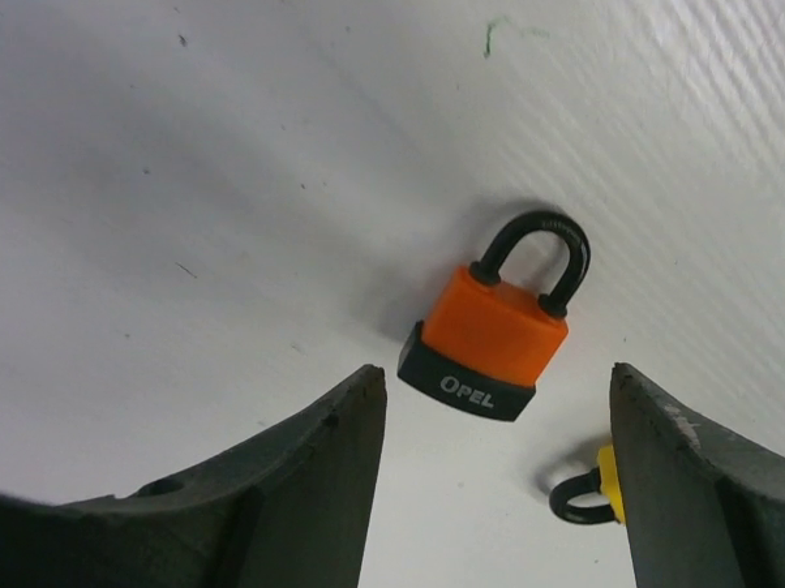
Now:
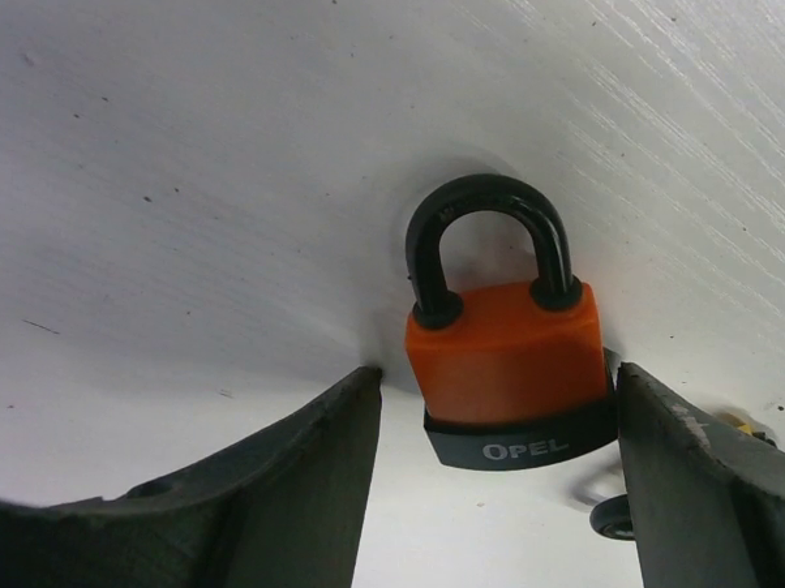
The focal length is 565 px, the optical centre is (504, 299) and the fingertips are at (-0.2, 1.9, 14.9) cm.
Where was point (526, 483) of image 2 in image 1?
[501, 465]
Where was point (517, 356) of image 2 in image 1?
[510, 329]
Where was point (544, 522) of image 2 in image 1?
[509, 511]
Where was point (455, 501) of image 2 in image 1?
[441, 477]
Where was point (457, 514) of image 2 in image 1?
[440, 492]
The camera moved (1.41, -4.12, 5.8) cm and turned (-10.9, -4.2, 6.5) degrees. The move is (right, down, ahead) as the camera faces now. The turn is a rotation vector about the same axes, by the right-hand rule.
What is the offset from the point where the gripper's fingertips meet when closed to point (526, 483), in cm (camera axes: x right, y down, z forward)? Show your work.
In image 1: (501, 465)
Lens distortion: small
Without the rotation = (501, 465) rotated by (10.9, 4.2, -6.5) degrees = (554, 351)
Shift in y = 351 - 483 = -132 px
Pixels from centre = 351 - 299 = 52 px
Depth = (focal length * move down - pixels from centre * move ahead) / shift = (565 * (-4.12) - 52 * 5.8) / (-132) = (-2327.8 - 301.6) / (-132) = -2629.4 / (-132) = 19.9 cm
Right of the camera = (x - centre x) * depth / focal length = (526 - 504) * 19.9 / 565 = 0.8 cm
Down from the camera = (y - centre y) * depth / focal length = (483 - 299) * 19.9 / 565 = 6.5 cm
Offset = (right, down, depth) - fingertips = (0.8, 6.5, 19.9) - (-0.2, 1.9, 14.9) = (1.0, 4.6, 5.0) cm
Would closing now pinch that exact spot? no
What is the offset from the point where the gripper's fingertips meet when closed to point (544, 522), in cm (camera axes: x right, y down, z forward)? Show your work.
In image 1: (509, 511)
Lens distortion: small
Without the rotation = (509, 511) rotated by (10.9, 4.2, -6.5) degrees = (566, 392)
Shift in y = 392 - 522 = -130 px
Pixels from centre = 392 - 299 = 93 px
Depth = (focal length * move down - pixels from centre * move ahead) / shift = (565 * (-4.12) - 93 * 5.8) / (-130) = (-2327.8 - 539.4) / (-130) = -2867.2 / (-130) = 22.1 cm
Right of the camera = (x - centre x) * depth / focal length = (544 - 504) * 22.1 / 565 = 1.6 cm
Down from the camera = (y - centre y) * depth / focal length = (522 - 299) * 22.1 / 565 = 8.7 cm
Offset = (right, down, depth) - fingertips = (1.6, 8.7, 22.1) - (-0.2, 1.9, 14.9) = (1.8, 6.8, 7.2) cm
Would closing now pinch that exact spot? no
